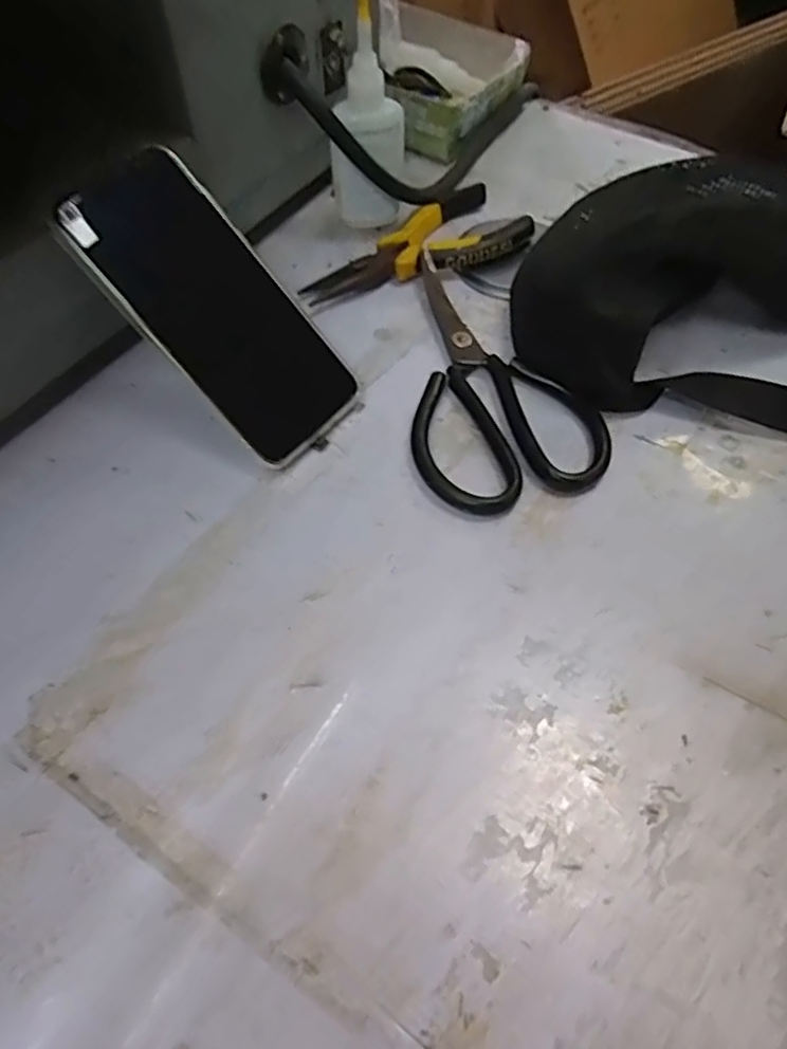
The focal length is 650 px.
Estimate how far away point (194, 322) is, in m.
0.332
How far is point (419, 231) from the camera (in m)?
0.413
